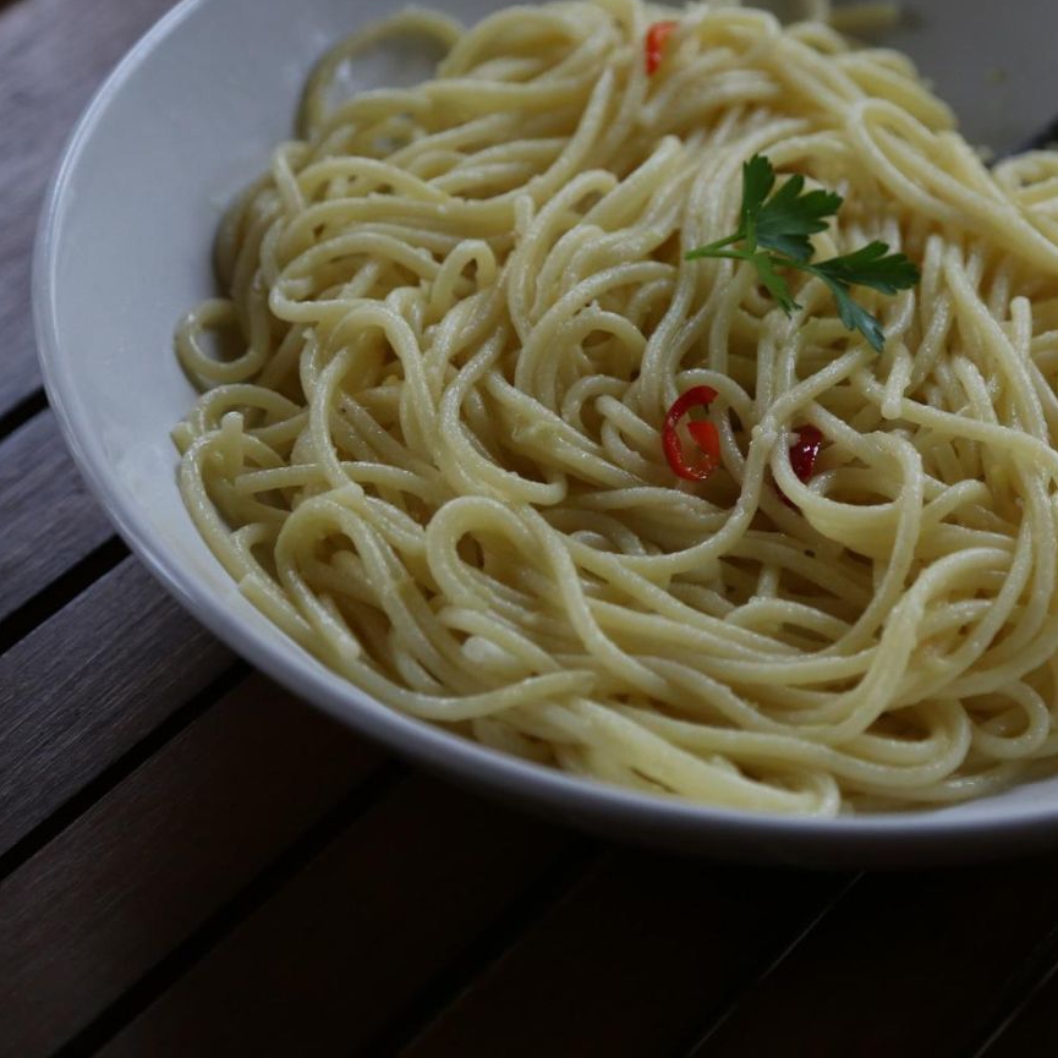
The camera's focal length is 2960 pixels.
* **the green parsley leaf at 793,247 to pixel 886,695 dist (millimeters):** 82
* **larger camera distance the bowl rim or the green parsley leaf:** green parsley leaf
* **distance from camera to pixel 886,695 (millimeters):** 446
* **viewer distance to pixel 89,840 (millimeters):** 450
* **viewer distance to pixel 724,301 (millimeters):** 493
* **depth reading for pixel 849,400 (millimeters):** 489
